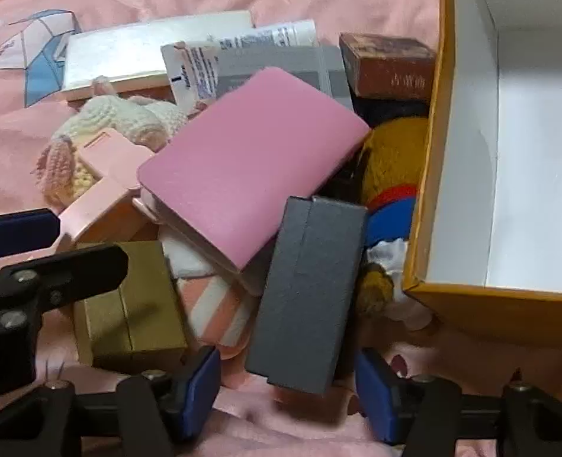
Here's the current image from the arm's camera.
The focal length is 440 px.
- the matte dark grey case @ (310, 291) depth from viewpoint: 165mm
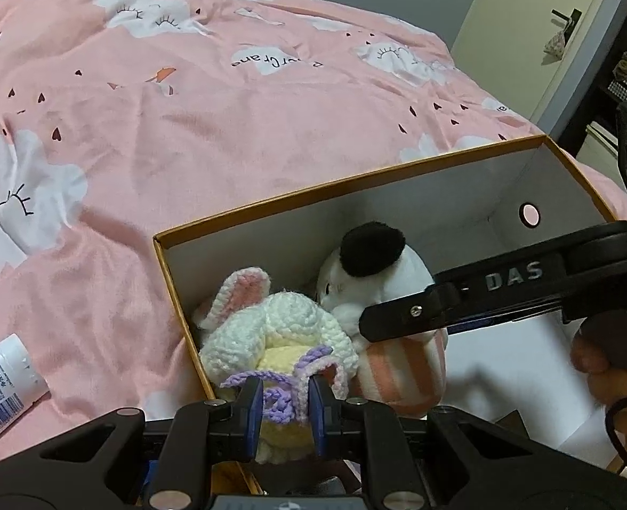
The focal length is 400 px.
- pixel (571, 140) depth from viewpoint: 1827mm
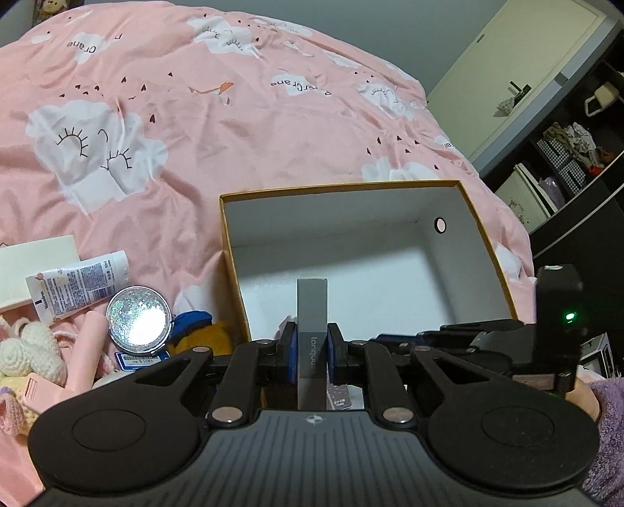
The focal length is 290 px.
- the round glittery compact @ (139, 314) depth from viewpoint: 251mm
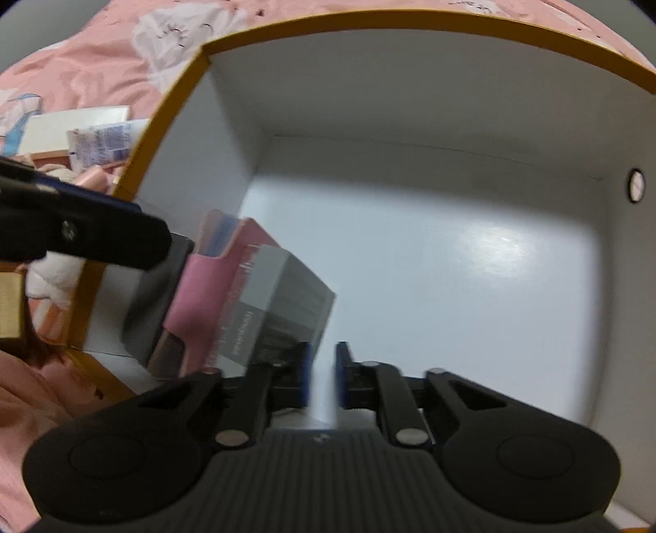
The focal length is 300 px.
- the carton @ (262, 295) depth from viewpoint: 127mm
